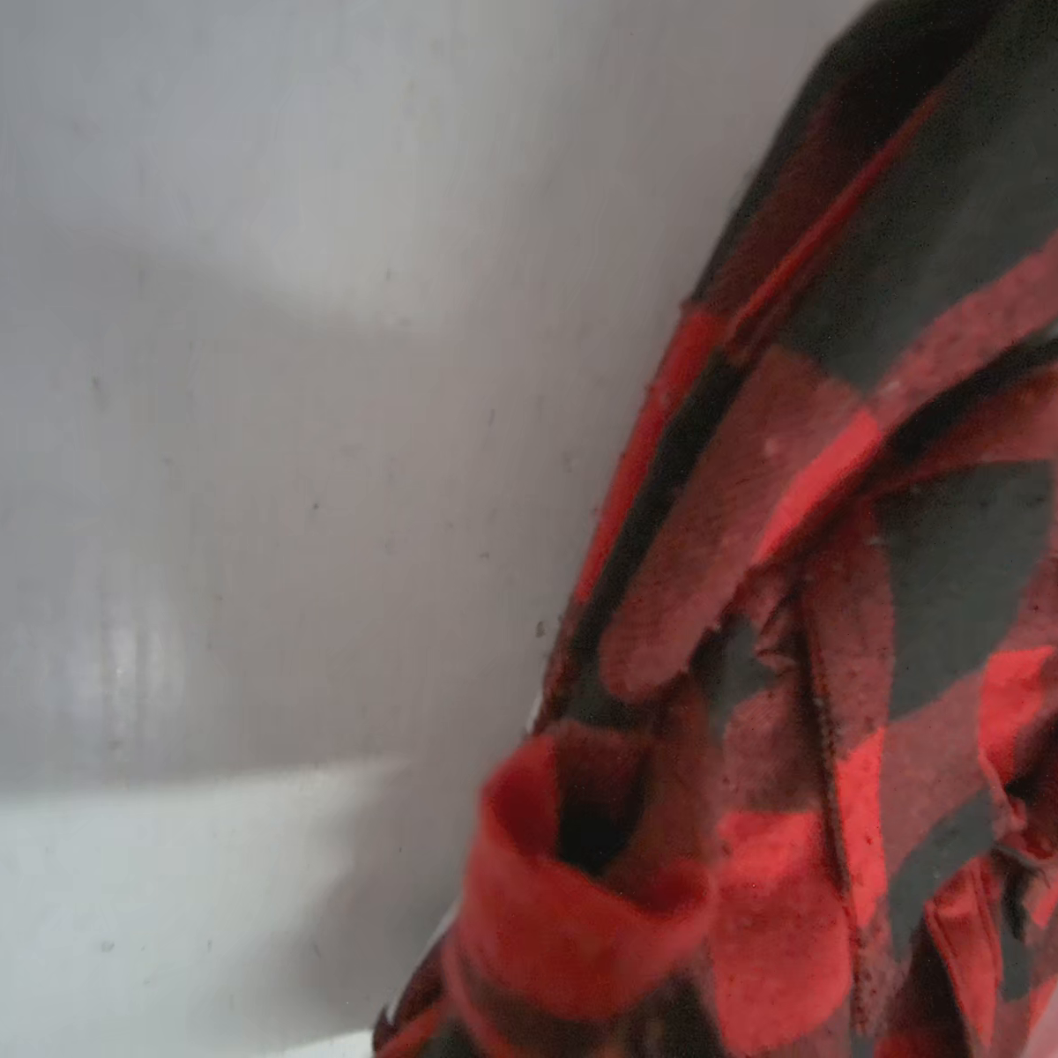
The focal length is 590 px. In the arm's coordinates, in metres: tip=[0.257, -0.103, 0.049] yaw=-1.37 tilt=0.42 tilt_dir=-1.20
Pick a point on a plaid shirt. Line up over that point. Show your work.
Plaid shirt: at (951, 531)
Spot straight below the gripper: (467, 778)
Gap right in the image ≈ 0.047 m
Gap up in the image ≈ 0.057 m
Image right, in the arm's axes = (cos(yaw), sin(yaw)) = (cos(-1.37), sin(-1.37)) = (0.199, -0.980)
Image up, in the arm's axes = (-sin(yaw), cos(yaw)) = (0.980, 0.199)
Move = gap right * image right + gap up * image up = 0.047 * (0.199, -0.980) + 0.057 * (0.980, 0.199) = (0.065, -0.035) m
Goal = tip + move = (0.257, -0.103) + (0.065, -0.035) = (0.322, -0.138) m
Length of the move = sqrt(0.065^2 + (-0.035)^2) = 0.074 m
Lined up already (within 0.02 m)? 0.074 >= 0.02, so no
